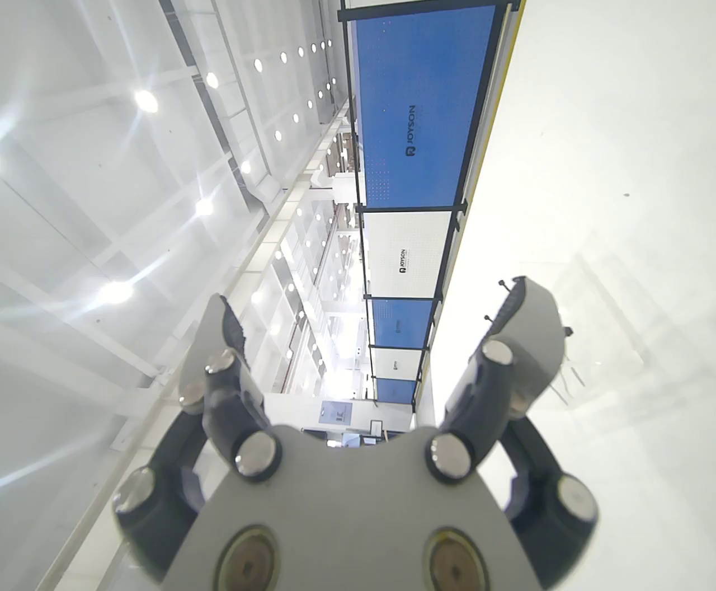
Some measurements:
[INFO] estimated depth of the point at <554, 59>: 23.8 cm.
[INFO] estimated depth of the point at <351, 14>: 156.4 cm.
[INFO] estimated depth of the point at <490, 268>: 38.4 cm.
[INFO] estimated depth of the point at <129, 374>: 412.4 cm.
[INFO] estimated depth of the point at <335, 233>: 754.6 cm.
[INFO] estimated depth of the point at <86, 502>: 367.5 cm.
